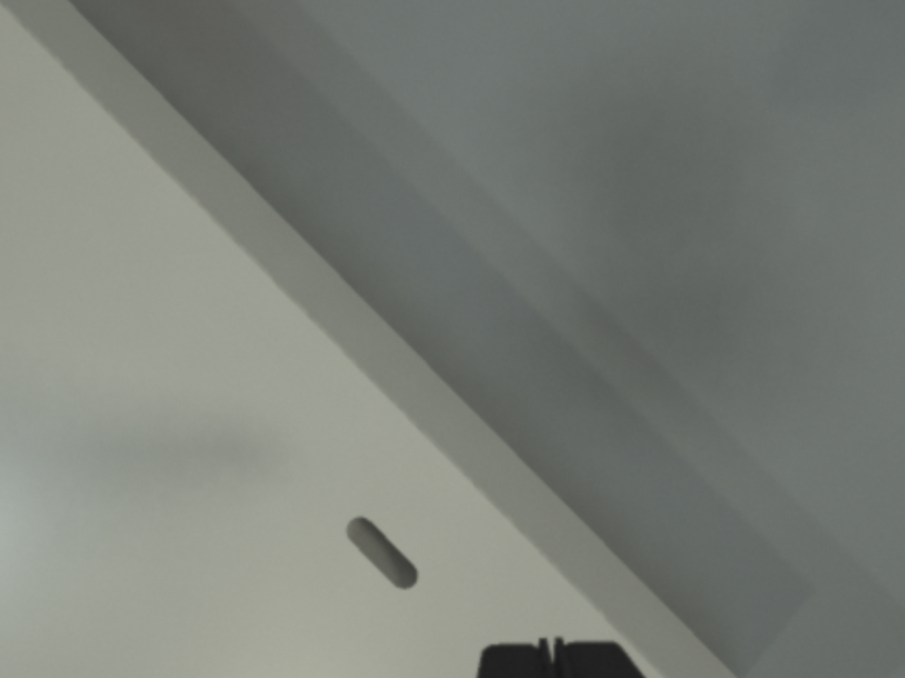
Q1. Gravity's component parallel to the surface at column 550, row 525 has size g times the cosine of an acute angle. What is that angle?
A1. ~0°.

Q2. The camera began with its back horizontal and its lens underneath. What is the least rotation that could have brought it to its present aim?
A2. ~15°.

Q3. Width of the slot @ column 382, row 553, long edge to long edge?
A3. ~0.006 m.

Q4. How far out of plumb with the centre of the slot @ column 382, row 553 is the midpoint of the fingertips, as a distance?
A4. ~0.038 m.

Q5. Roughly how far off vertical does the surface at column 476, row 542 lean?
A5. ~90°.

